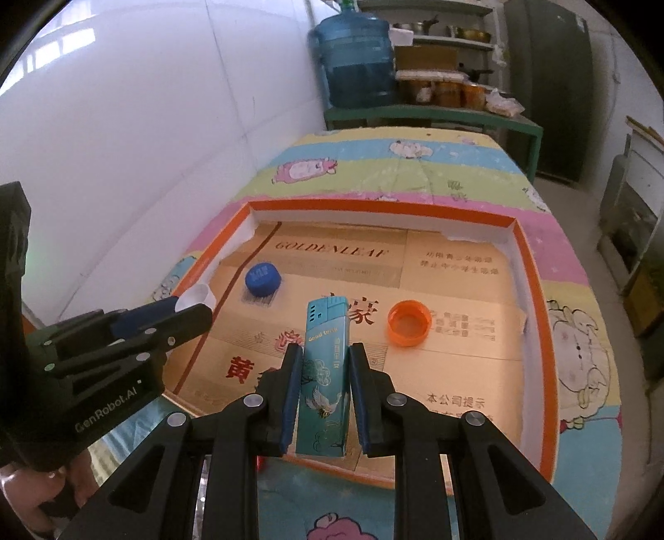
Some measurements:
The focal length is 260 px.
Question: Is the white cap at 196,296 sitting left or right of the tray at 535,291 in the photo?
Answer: Left.

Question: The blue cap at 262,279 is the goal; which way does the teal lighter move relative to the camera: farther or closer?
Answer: Farther.

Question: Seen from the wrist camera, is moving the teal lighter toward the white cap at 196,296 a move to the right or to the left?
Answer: Left.

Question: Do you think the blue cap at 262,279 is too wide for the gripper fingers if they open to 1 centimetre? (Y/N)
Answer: Y.

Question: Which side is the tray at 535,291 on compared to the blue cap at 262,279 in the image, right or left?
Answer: Right.

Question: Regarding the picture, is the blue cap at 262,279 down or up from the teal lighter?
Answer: Up.

